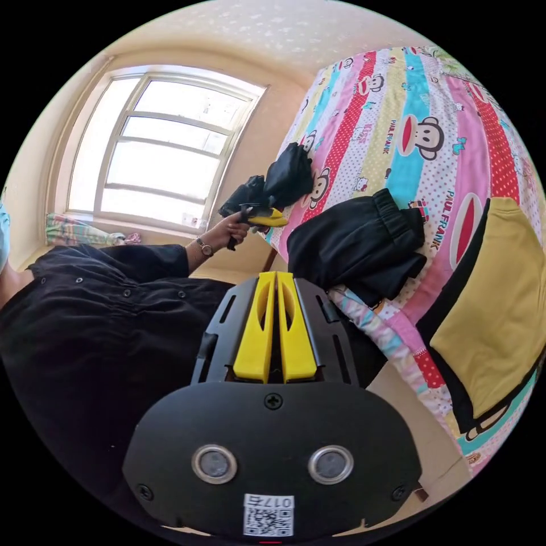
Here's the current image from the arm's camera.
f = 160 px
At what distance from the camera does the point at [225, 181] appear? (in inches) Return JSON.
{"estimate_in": 56.7}
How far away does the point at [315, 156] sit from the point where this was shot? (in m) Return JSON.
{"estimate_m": 0.660}
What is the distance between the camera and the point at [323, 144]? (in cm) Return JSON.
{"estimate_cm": 61.5}
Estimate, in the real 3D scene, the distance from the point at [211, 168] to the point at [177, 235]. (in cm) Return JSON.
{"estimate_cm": 83.1}
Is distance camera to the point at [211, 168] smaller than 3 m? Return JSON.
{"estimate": true}
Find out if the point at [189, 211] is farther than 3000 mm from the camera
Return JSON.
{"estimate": false}
